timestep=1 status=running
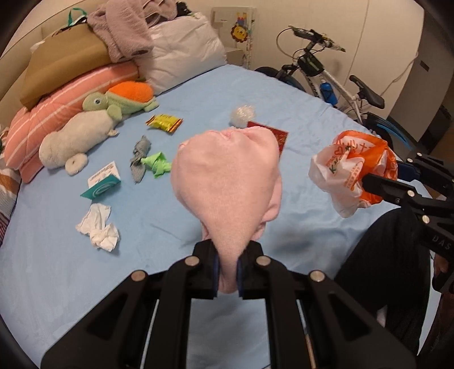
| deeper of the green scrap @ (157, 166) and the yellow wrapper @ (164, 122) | the yellow wrapper |
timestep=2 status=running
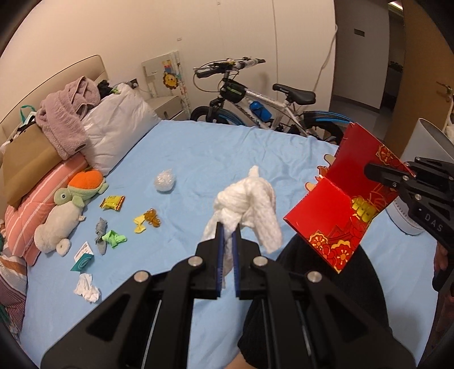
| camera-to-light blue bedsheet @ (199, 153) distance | 26.5 inches |
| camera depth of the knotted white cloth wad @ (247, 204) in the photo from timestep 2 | 4.7 inches |
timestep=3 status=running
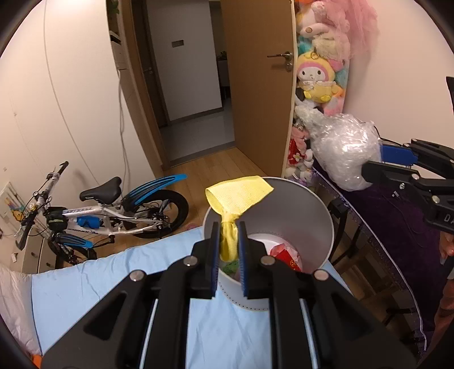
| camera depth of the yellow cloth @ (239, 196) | 5.0 inches |
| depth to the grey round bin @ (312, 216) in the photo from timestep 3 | 12.7 inches |
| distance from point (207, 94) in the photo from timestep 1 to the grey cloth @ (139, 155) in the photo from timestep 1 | 14.0 inches |
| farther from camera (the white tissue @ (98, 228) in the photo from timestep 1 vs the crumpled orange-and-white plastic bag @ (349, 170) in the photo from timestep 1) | the white tissue |
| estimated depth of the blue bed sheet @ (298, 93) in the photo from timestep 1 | 24.9 inches |
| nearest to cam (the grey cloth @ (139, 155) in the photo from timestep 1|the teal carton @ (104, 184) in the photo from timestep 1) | the teal carton |
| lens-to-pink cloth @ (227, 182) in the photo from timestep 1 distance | 3.9 inches |
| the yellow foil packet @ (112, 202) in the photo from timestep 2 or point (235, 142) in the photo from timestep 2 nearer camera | the yellow foil packet @ (112, 202) in the photo from timestep 2 |
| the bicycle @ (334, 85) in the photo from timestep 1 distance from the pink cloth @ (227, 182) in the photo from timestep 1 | 41.4 inches |
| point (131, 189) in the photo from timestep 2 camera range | 22.8 inches |
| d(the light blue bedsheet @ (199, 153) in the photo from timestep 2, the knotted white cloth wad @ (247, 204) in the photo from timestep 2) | 23.0 inches |
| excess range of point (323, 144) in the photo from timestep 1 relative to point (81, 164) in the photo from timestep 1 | 3.9 inches |
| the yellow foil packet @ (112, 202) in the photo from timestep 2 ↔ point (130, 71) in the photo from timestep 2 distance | 53.5 inches |
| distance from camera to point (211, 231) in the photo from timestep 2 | 4.6 inches |
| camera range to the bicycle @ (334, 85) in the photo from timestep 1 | 29.1 inches |
